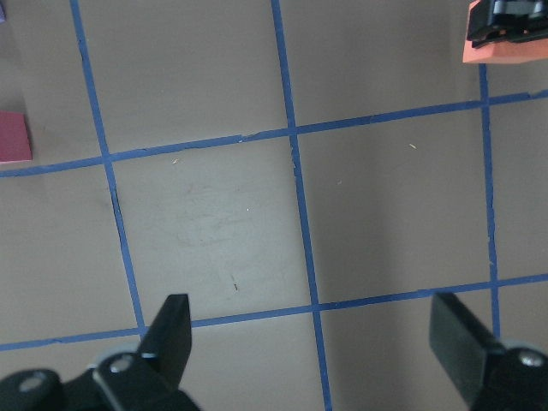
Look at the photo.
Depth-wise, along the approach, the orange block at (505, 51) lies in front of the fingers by 23 cm.
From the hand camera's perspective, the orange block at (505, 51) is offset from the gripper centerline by 13 cm up.
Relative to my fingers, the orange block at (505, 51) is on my right.
